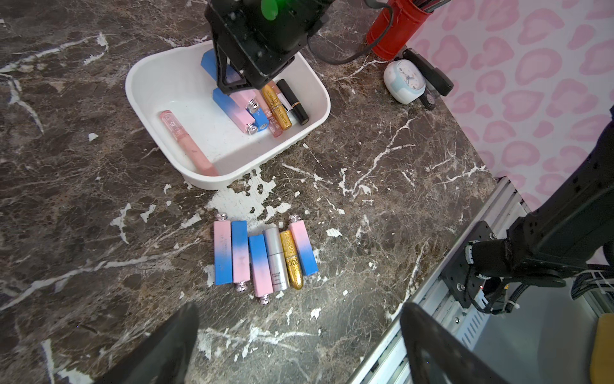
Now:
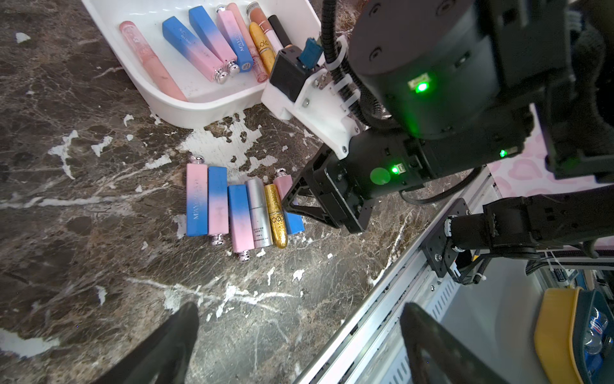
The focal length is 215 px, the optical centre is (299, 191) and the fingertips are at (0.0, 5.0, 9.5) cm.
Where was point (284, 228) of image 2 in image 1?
[300, 270]
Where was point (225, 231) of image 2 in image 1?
[247, 278]
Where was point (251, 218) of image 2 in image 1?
[269, 264]
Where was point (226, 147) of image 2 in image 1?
[246, 200]
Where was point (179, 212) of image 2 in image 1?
[209, 263]
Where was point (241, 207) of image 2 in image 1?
[260, 254]
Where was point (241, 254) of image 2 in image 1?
[262, 298]
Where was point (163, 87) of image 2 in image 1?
[193, 159]
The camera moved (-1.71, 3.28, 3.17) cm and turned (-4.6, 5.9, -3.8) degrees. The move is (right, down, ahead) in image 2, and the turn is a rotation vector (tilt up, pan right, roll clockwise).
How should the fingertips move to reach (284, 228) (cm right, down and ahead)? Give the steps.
In image 1: (300, 270)
Lens distortion: small, but non-square pixels can throw off triangulation
Depth by eye ≈ 26.1 cm
Right of the camera ≈ -1.8 cm
Down from the camera ≈ 4.3 cm
Offset = (right, down, depth) − fingertips = (-1.8, 4.3, 26.1) − (0.0, 5.0, 9.5) = (-1.8, -0.7, 16.6) cm
Would the fingertips close on that exact spot? no
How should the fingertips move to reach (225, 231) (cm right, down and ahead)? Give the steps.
In image 1: (247, 278)
Lens distortion: small, but non-square pixels can throw off triangulation
Depth by eye ≈ 22.6 cm
Right of the camera ≈ -7.8 cm
Down from the camera ≈ 4.0 cm
Offset = (right, down, depth) − fingertips = (-7.8, 4.0, 22.6) − (0.0, 5.0, 9.5) = (-7.8, -1.0, 13.1) cm
Would the fingertips close on that exact spot? no
